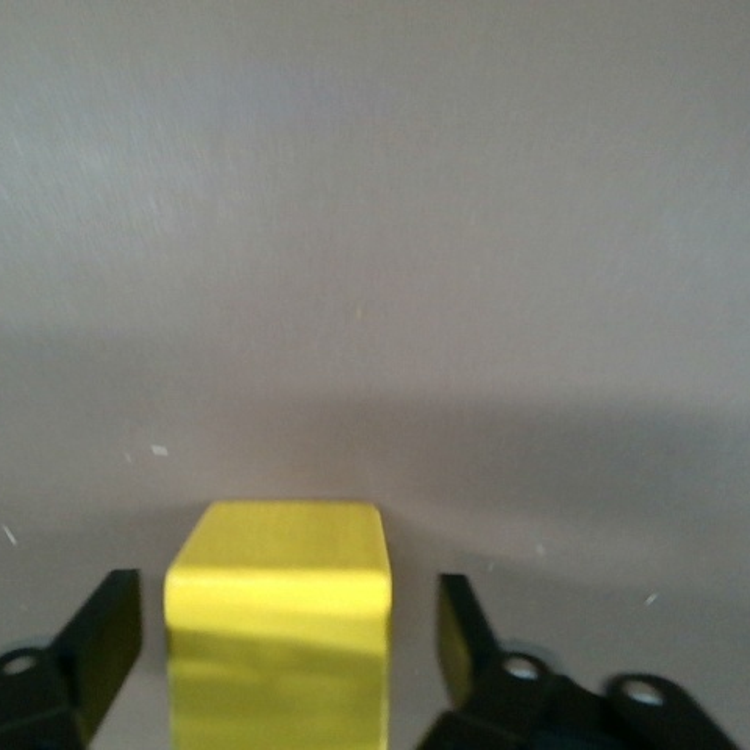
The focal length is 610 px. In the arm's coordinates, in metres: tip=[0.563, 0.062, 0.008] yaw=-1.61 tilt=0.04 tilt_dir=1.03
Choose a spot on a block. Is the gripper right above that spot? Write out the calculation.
Block: pixel (278, 625)
Spot straight below the gripper: (293, 597)
Gap right in the image ≈ 0.000 m
Gap up in the image ≈ 0.010 m, ignoring height (the point only appears below the landing spot because of the viewpoint)
Image right, in the arm's axes = (cos(yaw), sin(yaw)) = (cos(-1.61), sin(-1.61)) = (-0.039, -0.999)
Image up, in the arm's axes = (-sin(yaw), cos(yaw)) = (0.999, -0.039)
Move = gap right × image right + gap up × image up = 0.000 × (-0.039, -0.999) + 0.010 × (0.999, -0.039) = (0.010, 0.000) m
Target = tip + move = (0.563, 0.062) + (0.010, 0.000) = (0.573, 0.062) m
Distance to move = √(0.010² + 0.000²) = 0.010 m
Lined up (within 0.02 m)? 0.010 < 0.02, so yes
